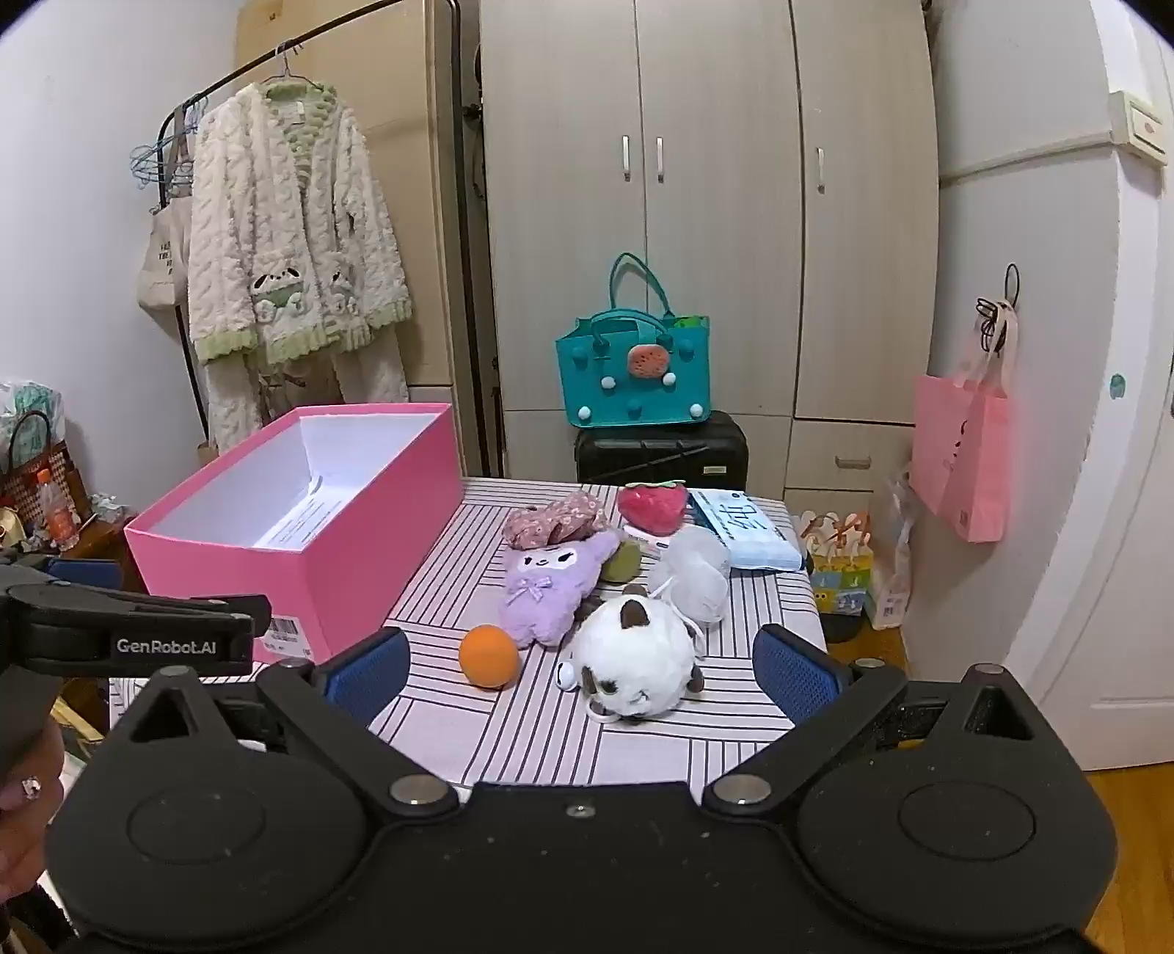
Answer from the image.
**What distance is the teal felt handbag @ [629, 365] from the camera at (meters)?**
about 0.993 m

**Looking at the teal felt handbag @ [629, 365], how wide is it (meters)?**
about 0.290 m

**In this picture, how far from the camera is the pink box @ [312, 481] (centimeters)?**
about 58.6 cm

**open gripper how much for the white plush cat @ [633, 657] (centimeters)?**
about 7.1 cm

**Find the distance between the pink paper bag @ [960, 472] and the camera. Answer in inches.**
about 31.6 in

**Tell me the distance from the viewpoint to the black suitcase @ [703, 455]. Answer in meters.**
about 1.033 m

